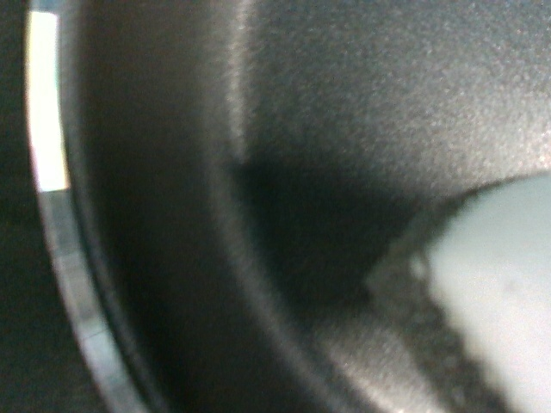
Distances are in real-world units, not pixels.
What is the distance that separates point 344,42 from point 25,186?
80 mm

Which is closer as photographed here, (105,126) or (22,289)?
(105,126)

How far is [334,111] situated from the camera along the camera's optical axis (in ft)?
0.391

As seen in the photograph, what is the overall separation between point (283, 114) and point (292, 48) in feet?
0.050

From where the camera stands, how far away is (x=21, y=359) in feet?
0.401

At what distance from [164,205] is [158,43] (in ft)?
0.106

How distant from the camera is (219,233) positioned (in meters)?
0.116

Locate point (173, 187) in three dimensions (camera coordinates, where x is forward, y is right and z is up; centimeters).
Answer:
(11.0, -2.2, 0.4)

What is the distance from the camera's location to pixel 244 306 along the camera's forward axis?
0.380ft

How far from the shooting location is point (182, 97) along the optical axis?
0.363ft

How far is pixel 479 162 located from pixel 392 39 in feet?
0.112

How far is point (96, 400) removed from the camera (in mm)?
122

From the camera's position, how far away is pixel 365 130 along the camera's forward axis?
0.119 m

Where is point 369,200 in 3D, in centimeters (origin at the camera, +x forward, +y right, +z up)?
(11.9, 2.1, 0.1)

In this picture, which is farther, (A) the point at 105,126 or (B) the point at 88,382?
(B) the point at 88,382

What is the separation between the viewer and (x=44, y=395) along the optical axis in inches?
4.81

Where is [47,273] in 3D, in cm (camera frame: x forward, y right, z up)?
(12.2, -5.3, -1.5)

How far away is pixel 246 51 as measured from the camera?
4.67 inches

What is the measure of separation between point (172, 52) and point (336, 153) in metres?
0.042
